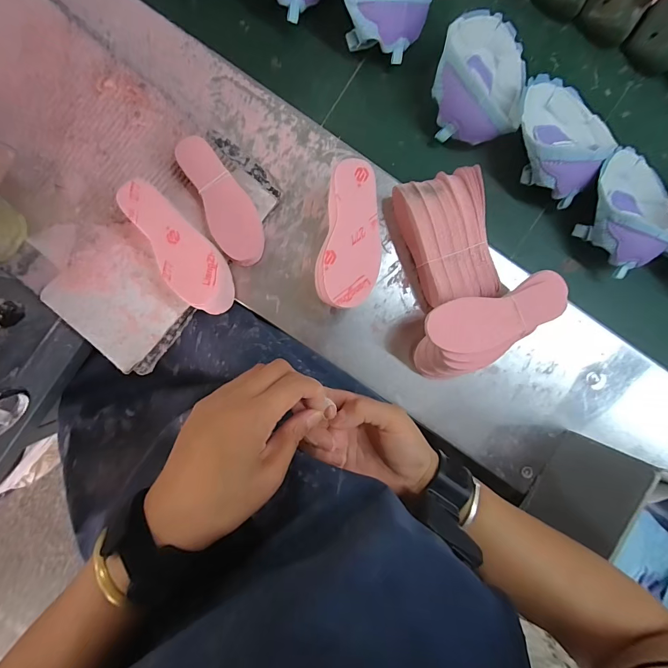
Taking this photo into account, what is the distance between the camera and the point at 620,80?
0.45 meters

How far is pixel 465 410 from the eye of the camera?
1.537 ft

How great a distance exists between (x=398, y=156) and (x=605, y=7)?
296 millimetres

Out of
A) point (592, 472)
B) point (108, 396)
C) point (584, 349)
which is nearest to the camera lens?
point (592, 472)

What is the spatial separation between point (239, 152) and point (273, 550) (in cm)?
43.1

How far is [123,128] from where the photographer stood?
42.8cm

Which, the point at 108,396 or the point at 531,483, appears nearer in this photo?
the point at 531,483

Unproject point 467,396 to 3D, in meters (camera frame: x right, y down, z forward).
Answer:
(0.176, 0.082, 0.466)

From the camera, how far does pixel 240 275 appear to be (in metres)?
0.45

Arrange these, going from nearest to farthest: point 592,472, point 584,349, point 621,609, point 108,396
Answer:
1. point 621,609
2. point 592,472
3. point 584,349
4. point 108,396

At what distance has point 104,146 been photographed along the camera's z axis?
1.419ft

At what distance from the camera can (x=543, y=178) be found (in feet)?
1.37

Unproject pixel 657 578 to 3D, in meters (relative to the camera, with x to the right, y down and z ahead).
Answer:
(0.356, 0.269, 0.393)

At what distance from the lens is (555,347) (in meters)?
0.46

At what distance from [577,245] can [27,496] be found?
1.70 m

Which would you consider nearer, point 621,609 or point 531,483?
point 621,609

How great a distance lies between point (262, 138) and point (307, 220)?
11.8 cm

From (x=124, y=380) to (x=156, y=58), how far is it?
1.443ft

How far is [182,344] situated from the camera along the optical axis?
520mm

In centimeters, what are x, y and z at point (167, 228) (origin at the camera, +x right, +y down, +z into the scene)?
(-18.0, -11.4, 37.4)

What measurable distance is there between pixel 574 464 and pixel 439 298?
26.4 centimetres

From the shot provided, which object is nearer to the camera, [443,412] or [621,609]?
[621,609]

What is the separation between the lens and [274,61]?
0.46 metres
